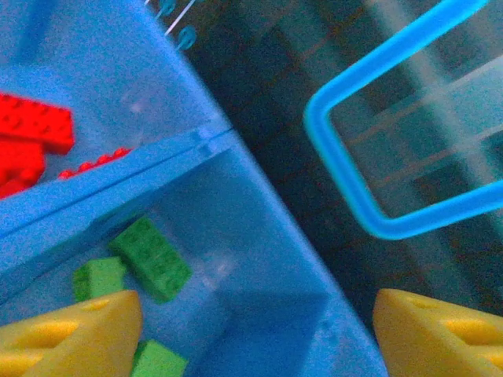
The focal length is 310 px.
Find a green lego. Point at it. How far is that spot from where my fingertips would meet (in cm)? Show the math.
Where the fingertips would meet: pixel (257, 305), depth ≈ 9.3 cm
Green lego: pixel (152, 259), depth ≈ 23.4 cm
Forward = object depth - fingertip depth = 23.4 - 9.3 = 14.1 cm
Right of the fingertips ≈ -7.7 cm
Down from the fingertips ≈ 1.7 cm
Distance = √(forward² + right² + down²) = √(14.1² + (-7.7)² + 1.7²) = 16.2 cm
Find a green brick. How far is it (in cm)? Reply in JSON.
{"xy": [154, 360], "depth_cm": 19.4}
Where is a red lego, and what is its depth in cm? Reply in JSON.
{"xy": [27, 119], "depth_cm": 21.0}
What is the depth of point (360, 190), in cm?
24.3
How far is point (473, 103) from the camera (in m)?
0.191
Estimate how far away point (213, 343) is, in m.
0.263
